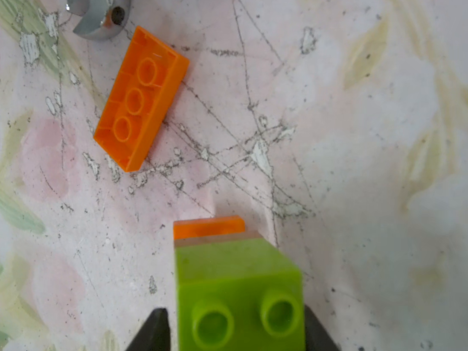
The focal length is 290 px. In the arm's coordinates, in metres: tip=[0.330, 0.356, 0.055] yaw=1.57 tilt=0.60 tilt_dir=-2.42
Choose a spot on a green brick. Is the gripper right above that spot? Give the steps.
Green brick: pixel (242, 331)
Going straight down, the gripper lands at: (228, 324)
Offset right in the picture ≈ 0.013 m
Offset up in the picture ≈ 0.013 m (measured parallel to the ground, though from here the point appears below the landing spot)
Picture right, in the arm's axes = (cos(yaw), sin(yaw)) = (cos(1.57), sin(1.57)) = (0.001, 1.000)
Picture up, in the arm's axes = (-sin(yaw), cos(yaw)) = (-1.000, 0.001)
Move = offset right × picture right + offset up × picture up = 0.013 × (0.001, 1.000) + 0.013 × (-1.000, 0.001) = (-0.013, 0.013) m
Target = tip + move = (0.330, 0.356) + (-0.013, 0.013) = (0.317, 0.369) m
Distance to move = √((-0.013)² + 0.013²) = 0.018 m
Lined up (within 0.02 m)? 0.018 < 0.02, so yes
